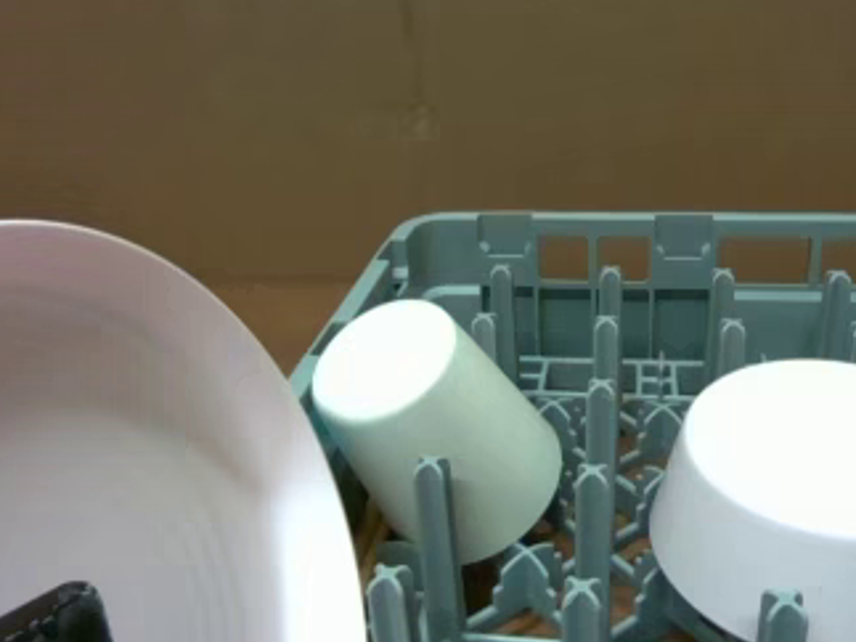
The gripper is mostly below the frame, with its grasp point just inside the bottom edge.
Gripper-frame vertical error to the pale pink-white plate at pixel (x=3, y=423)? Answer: down 1.1 in
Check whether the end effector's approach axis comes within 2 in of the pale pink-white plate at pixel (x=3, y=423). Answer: no
